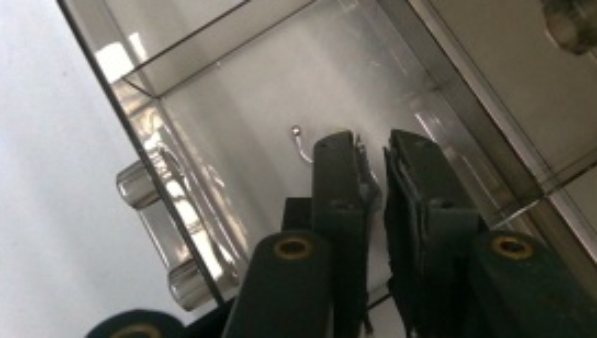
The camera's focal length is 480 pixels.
Q: Compute the depth of the tiny silvery hook at (295, 130) in camera coordinates. In inches, please.
A: 4.7 inches
Q: How far from the surface at (40, 62) is the tiny silvery hook at (295, 130)? In inches, please.
A: 2.9 inches
Q: Estimate the distance that separates the surface at (323, 77) and the surface at (189, 187). In inches, please.
A: 1.7 inches
Q: Estimate the true distance between the surface at (552, 121) and the surface at (97, 130). In inches, please.
A: 4.6 inches
Q: distance camera the surface at (343, 7)
In inches, please.
A: 4.9 inches
Q: Please report the distance between the lens and the surface at (323, 77). In inches, please.
A: 4.8 inches
